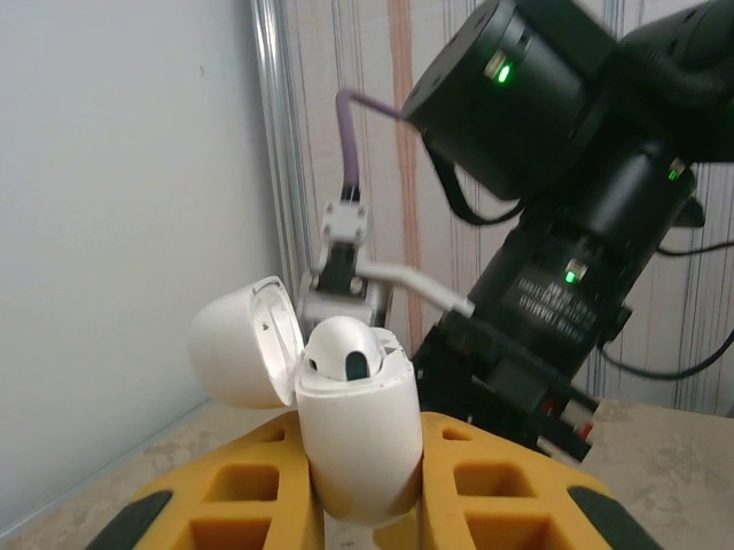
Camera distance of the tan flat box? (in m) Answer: not visible
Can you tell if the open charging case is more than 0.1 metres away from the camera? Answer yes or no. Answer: no
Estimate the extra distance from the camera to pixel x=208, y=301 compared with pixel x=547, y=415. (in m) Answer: 0.648 metres
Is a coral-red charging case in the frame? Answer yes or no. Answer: no
